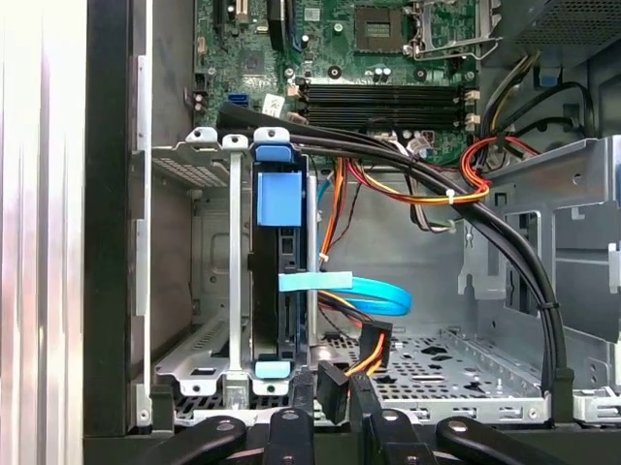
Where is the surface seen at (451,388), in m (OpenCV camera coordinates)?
(0.080, 0.087, 0.217)

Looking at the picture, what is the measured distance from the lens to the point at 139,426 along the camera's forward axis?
17.4 cm

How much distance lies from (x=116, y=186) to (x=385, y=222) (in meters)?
0.237

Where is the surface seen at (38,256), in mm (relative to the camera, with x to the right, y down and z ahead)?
(-242, 17, 337)

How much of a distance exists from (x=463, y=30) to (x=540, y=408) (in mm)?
305

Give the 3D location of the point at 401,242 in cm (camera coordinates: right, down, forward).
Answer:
(8.2, 0.5, 34.9)

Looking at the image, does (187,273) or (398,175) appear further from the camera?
(398,175)

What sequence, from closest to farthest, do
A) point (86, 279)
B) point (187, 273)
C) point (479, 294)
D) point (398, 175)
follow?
point (86, 279) < point (479, 294) < point (187, 273) < point (398, 175)

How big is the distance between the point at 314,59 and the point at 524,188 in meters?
0.199

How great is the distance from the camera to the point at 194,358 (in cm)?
21.2

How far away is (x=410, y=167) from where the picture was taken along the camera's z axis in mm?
269

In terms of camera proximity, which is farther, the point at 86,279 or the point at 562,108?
the point at 562,108

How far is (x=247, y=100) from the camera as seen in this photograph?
12.63 inches

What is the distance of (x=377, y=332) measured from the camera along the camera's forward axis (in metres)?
0.194

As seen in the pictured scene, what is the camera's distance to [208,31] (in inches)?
12.86

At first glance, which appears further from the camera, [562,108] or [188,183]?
[562,108]

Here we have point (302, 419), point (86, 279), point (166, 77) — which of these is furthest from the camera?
point (166, 77)

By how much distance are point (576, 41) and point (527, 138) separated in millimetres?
80

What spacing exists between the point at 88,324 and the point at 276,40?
23.5 centimetres

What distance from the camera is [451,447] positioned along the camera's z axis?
0.334ft

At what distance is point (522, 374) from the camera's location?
214mm

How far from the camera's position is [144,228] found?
176mm

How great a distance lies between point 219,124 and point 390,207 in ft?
0.539
